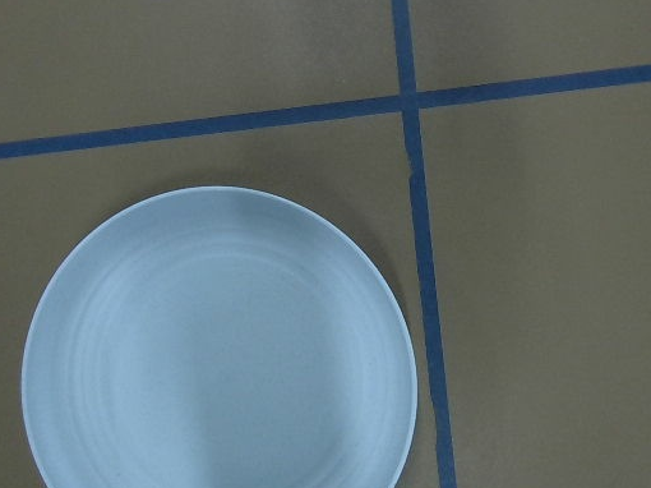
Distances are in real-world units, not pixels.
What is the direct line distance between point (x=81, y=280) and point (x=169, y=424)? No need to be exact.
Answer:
It's about 102 mm.
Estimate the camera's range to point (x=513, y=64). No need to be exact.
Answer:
350 mm.
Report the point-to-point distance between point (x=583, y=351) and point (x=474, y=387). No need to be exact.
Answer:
I get 68 mm.
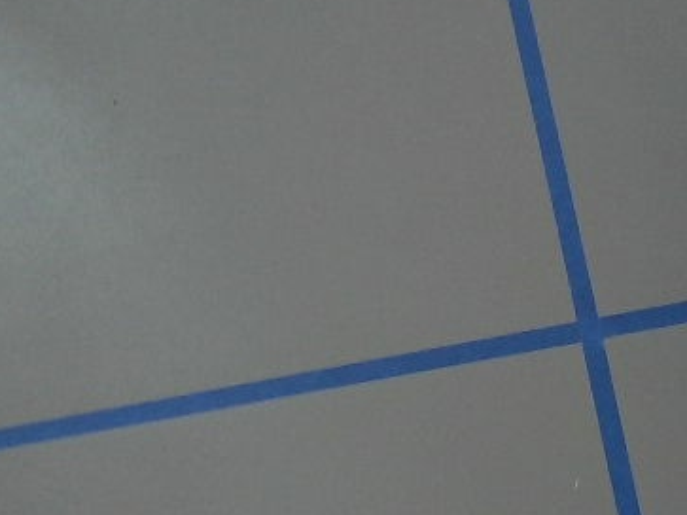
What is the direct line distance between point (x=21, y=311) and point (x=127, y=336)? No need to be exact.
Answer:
It's about 55 mm.
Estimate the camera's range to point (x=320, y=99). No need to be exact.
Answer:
436 mm.
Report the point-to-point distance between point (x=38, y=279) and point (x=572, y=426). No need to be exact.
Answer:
I get 265 mm.
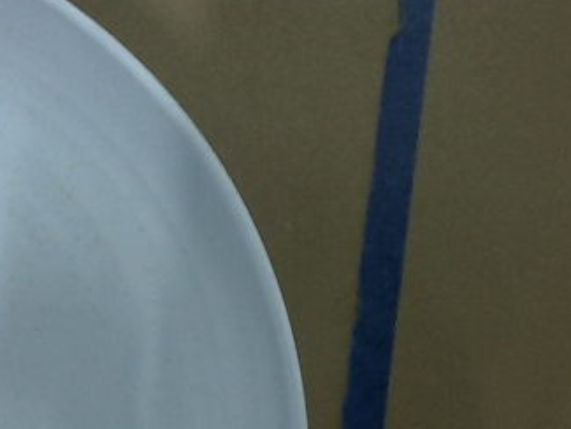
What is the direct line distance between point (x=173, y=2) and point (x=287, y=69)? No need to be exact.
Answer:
It's about 32 mm.
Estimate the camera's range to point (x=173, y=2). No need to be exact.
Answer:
190 mm.
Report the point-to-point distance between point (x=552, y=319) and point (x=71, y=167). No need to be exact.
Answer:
I get 115 mm.
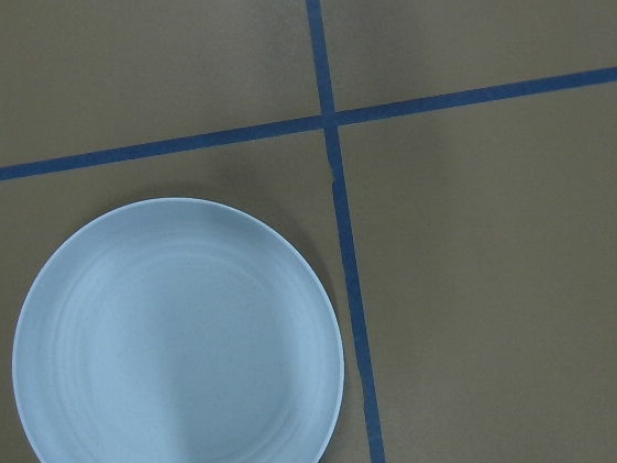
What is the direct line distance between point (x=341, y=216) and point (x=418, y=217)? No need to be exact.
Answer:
It's about 55 mm.
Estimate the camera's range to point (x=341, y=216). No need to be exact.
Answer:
367 mm.
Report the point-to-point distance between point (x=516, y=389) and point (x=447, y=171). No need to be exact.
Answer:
I get 161 mm.
